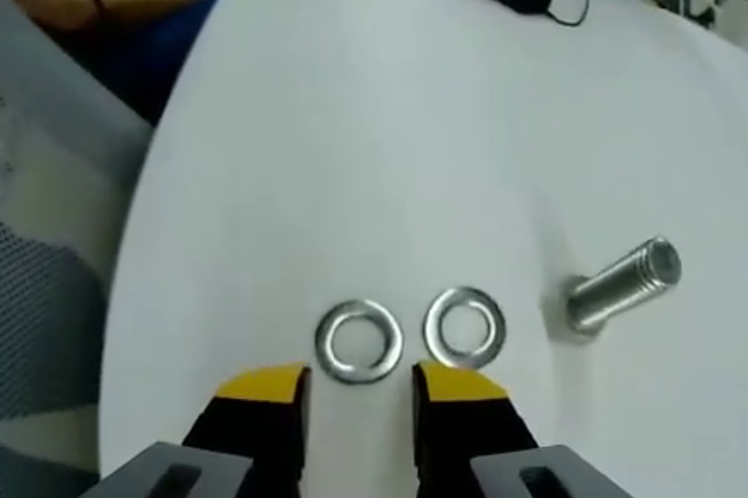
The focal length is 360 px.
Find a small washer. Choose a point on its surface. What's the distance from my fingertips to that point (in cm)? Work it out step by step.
Where the fingertips would meet: pixel (357, 373), depth ~ 12.5 cm
Small washer: pixel (355, 310), depth ~ 14.9 cm
Forward = object depth - fingertip depth = 14.9 - 12.5 = 2.4 cm
Right of the fingertips ~ -0.1 cm
Down from the fingertips ~ -1.8 cm
Straight-line distance = sqrt(forward**2 + right**2 + down**2) = sqrt(2.4**2 + (-0.1)**2 + (-1.8)**2) = 3.0 cm
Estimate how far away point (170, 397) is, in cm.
13.0
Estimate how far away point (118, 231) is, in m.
0.19
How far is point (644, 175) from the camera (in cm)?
17.7
